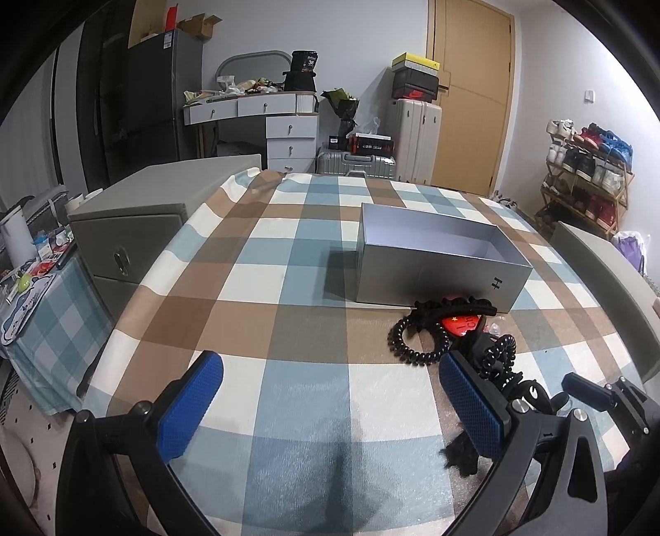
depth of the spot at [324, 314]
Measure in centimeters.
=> 22.9 cm
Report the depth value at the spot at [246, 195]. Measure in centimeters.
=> 45.8 cm
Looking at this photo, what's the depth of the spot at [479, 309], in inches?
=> 8.4 in
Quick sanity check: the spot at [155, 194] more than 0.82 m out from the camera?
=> no
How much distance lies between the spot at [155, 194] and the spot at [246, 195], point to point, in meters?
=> 0.182 m
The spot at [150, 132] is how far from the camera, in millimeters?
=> 1307 mm
